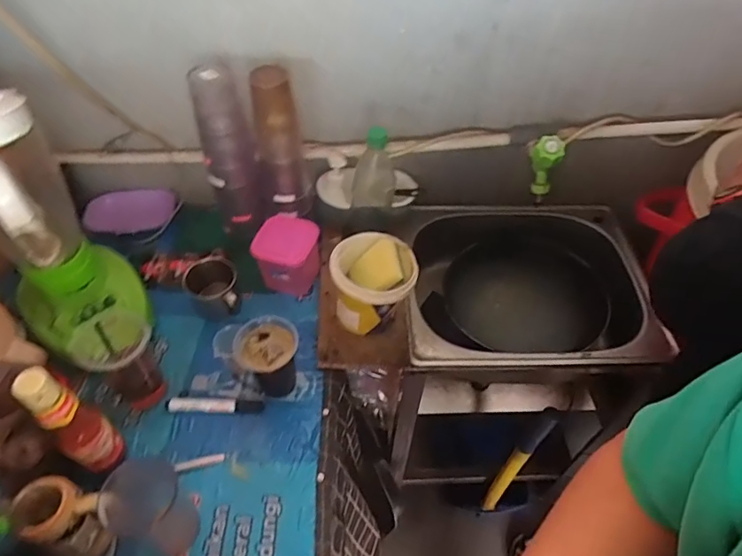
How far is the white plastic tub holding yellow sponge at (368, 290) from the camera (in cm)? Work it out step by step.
Edge pixels: (364, 231), (364, 335)
Physical size ≈ 16.6 cm
Apparent size = 335 - 231 = 104 px
Focal length ≈ 500 px
Depth = focal length * physical size / apparent size = 500 * 16.6 / 104 = 79.8 cm
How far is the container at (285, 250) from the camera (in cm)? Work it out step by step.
Edge pixels: (285, 213), (286, 294)
Physical size ≈ 14.3 cm
Apparent size = sqrt((286 - 285)^2 + (294 - 213)^2) = 81 px
Depth = focal length * physical size / apparent size = 500 * 14.3 / 81 = 88.3 cm
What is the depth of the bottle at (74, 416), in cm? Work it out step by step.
Edge pixels: (20, 371), (116, 467)
Physical size ≈ 16.7 cm
Apparent size = sqrt((116 - 20)^2 + (467 - 371)^2) = 136 px
Depth = focal length * physical size / apparent size = 500 * 16.7 / 136 = 61.4 cm
